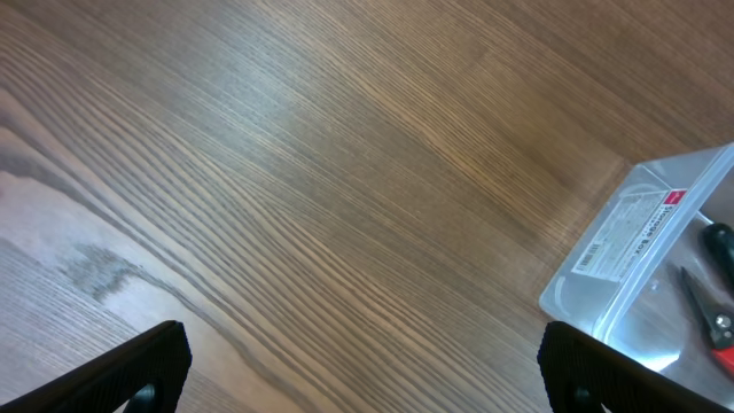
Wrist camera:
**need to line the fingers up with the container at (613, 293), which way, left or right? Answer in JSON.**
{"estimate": "right"}

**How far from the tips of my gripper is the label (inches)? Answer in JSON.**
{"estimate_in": 10.6}

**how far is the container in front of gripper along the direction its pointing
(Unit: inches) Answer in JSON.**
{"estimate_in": 4.8}

